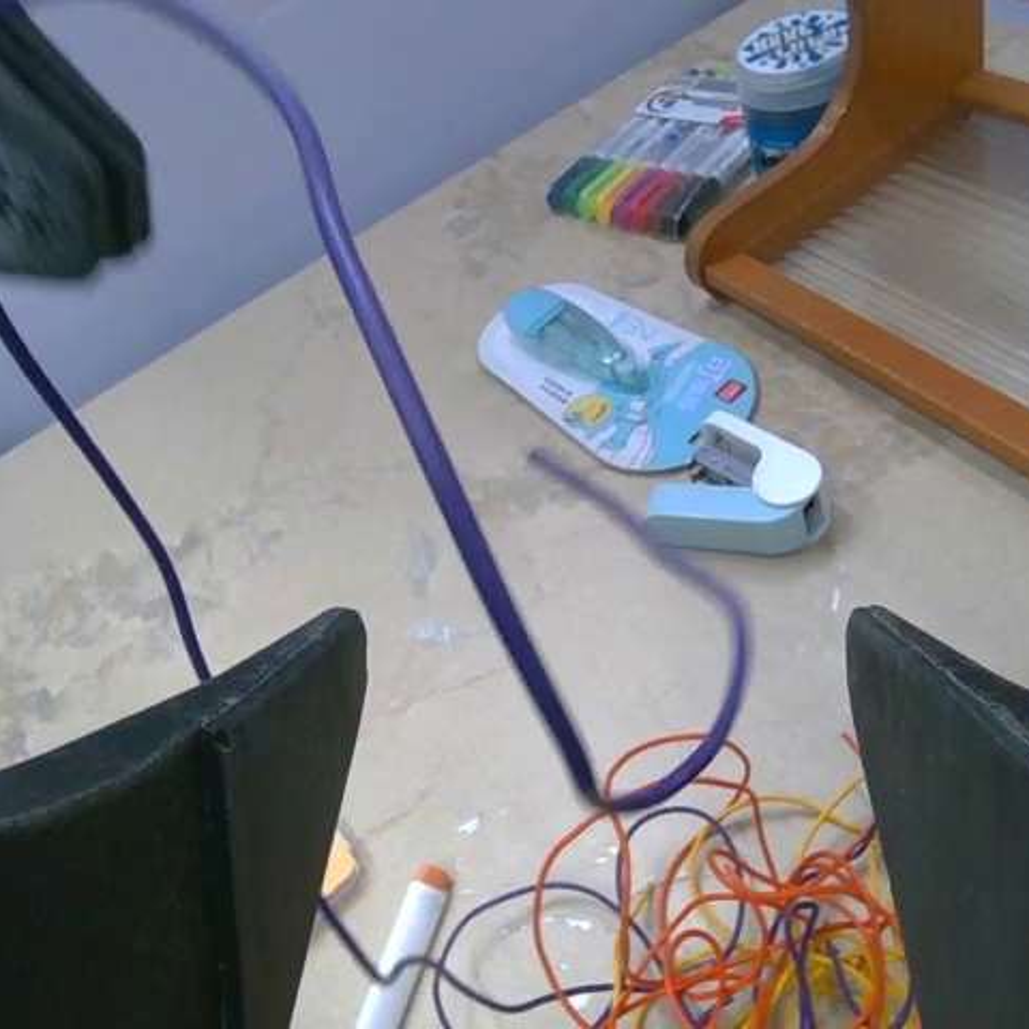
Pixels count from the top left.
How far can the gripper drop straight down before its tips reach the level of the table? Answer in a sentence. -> The tool tip's height over the table is 16.9 centimetres.
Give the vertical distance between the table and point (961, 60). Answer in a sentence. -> Measured up from the table, point (961, 60) is at 3.3 centimetres.
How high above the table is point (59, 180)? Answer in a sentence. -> Relative to the table, the height of point (59, 180) is 26.0 centimetres.
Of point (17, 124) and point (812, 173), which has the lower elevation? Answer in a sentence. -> Of point (17, 124) and point (812, 173), point (812, 173) is lower.
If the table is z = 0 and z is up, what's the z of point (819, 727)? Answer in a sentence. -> Measured up from the table, point (819, 727) is at 0.0 centimetres.
